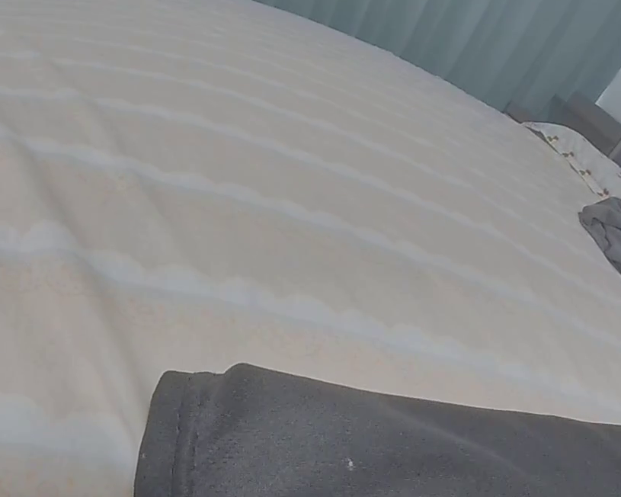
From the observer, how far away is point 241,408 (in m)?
0.118

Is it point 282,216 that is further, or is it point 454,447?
point 282,216

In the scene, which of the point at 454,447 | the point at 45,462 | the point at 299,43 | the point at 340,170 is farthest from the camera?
the point at 299,43

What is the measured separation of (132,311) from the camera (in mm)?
132

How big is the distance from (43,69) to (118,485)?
0.315 meters

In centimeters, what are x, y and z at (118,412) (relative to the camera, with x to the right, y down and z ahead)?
(-5.6, 4.8, 10.1)

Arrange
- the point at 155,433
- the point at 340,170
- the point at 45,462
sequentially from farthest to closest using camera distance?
the point at 340,170 → the point at 155,433 → the point at 45,462

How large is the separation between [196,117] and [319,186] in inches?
3.87

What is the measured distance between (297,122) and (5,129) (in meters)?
0.227

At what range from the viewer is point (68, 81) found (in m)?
0.259

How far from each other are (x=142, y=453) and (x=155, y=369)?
3.1 cm

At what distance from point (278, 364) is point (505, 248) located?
28.4 cm

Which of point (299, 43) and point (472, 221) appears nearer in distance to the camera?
point (472, 221)

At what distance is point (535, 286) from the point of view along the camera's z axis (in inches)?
13.07

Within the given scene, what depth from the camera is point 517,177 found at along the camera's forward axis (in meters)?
0.640

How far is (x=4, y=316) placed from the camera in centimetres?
10.5

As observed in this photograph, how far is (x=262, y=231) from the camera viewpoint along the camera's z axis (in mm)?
205

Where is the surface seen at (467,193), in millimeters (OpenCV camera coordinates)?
(159, -60, 419)

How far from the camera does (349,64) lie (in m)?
0.712

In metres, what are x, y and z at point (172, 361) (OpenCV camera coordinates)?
(-0.046, 0.037, 0.125)

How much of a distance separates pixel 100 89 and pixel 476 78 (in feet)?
5.655

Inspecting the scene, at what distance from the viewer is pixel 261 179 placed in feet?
0.802

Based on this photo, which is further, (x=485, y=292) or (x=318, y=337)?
(x=485, y=292)
